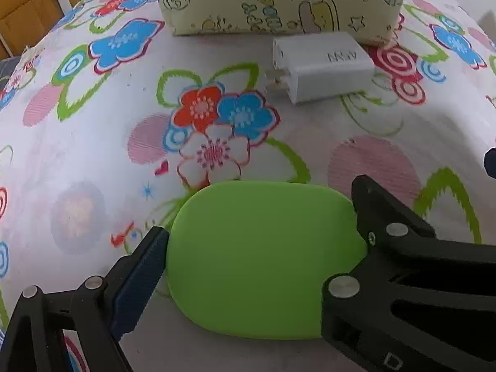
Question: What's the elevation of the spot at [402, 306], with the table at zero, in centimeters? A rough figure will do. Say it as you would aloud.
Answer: six centimetres

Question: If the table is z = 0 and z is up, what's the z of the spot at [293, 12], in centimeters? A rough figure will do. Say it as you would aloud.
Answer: three centimetres

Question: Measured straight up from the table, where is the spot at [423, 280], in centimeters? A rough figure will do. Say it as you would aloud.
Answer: five centimetres

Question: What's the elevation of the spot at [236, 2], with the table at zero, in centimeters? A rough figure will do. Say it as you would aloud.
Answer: four centimetres

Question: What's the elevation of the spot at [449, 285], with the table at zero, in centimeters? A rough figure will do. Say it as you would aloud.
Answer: six centimetres

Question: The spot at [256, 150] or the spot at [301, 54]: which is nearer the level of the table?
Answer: the spot at [256, 150]

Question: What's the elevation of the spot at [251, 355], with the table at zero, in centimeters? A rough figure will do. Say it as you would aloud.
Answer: zero centimetres

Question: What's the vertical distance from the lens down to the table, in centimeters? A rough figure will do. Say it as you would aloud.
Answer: twelve centimetres

